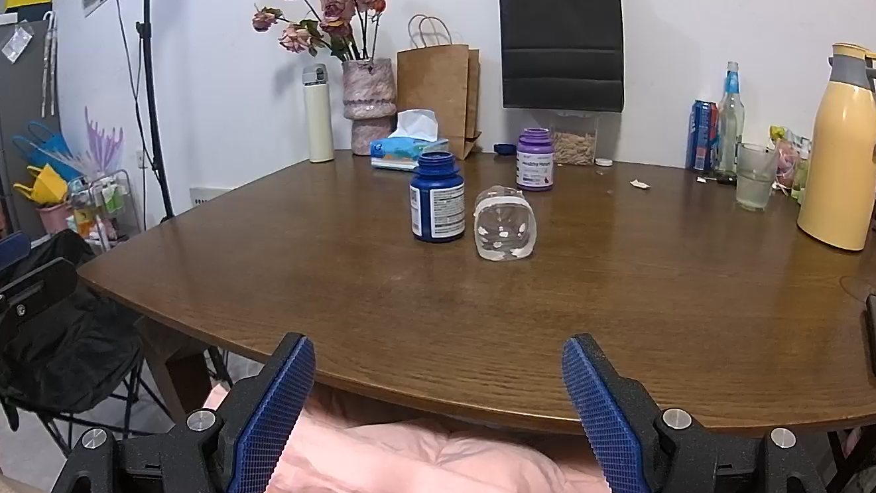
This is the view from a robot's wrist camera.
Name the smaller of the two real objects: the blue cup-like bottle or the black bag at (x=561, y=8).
blue cup-like bottle
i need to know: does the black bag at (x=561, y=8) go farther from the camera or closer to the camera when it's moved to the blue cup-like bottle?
closer
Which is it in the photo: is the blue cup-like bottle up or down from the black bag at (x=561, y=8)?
down
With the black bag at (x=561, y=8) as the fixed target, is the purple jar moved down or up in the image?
up
